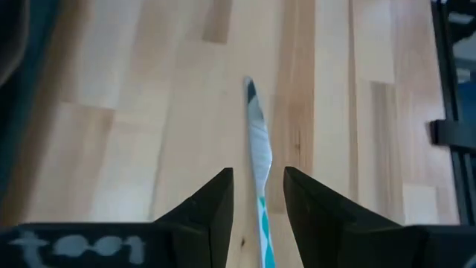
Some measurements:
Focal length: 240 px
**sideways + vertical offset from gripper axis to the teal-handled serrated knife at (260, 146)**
0.7 centimeters to the right and 2.1 centimeters down.

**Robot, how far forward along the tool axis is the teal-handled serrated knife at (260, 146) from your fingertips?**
Approximately 9.0 centimeters.

